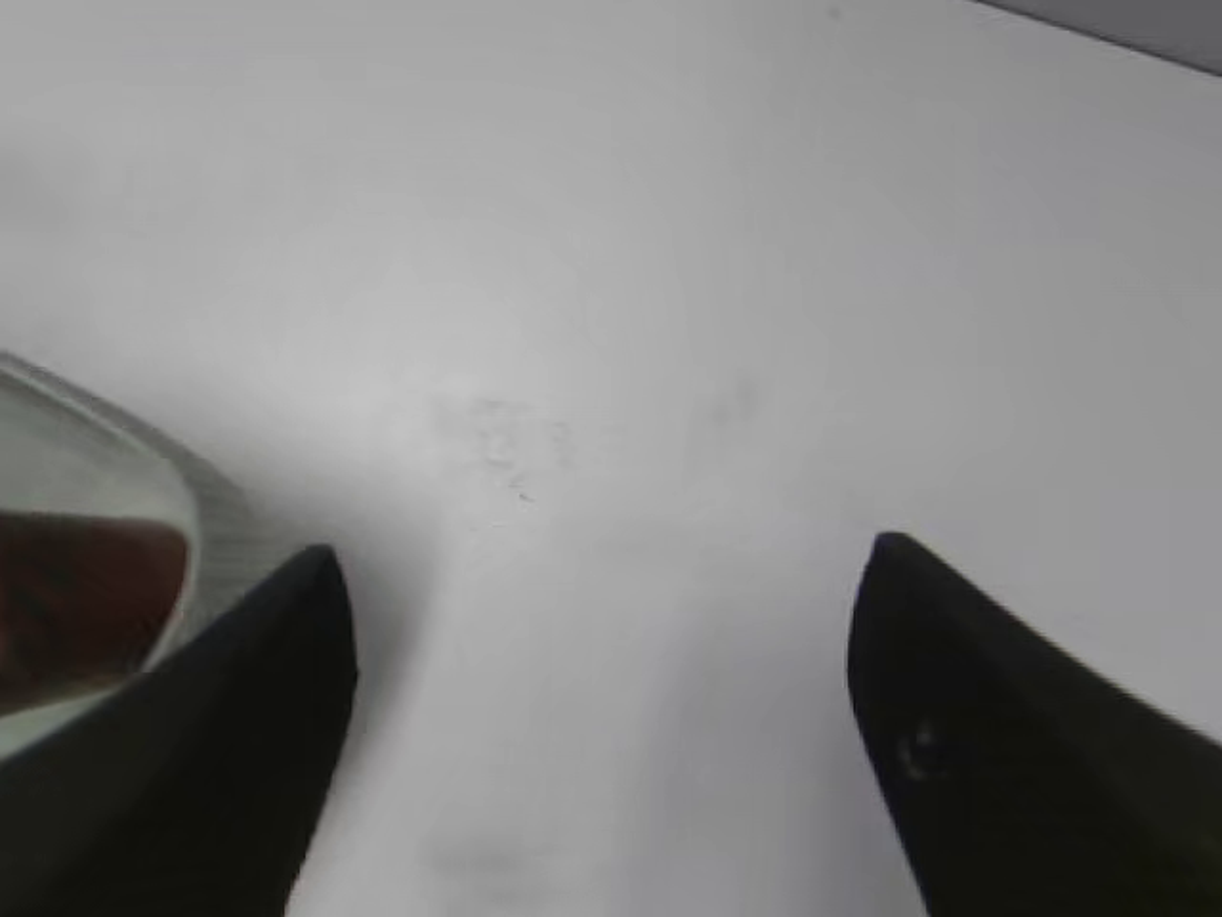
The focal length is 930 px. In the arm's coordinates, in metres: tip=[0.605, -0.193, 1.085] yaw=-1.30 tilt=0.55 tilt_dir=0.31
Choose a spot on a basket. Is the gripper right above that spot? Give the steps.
Basket: at (134, 469)
Spot straight below the gripper: (608, 564)
Error right in the image ≈ -0.207 m
Error up in the image ≈ 0.043 m
Image right, in the arm's axes = (cos(yaw), sin(yaw)) = (cos(-1.30), sin(-1.30)) = (0.267, -0.964)
Image up, in the arm's axes = (-sin(yaw), cos(yaw)) = (0.964, 0.267)
Move = error right × image right + error up × image up = -0.207 × (0.267, -0.964) + 0.043 × (0.964, 0.267) = (-0.014, 0.211) m
New position = tip + move = (0.605, -0.193) + (-0.014, 0.211) = (0.591, 0.018) m
Length of the move = √((-0.014)² + 0.211²) = 0.211 m
Lined up (within 0.02 m)? 0.211 ≥ 0.02, so no
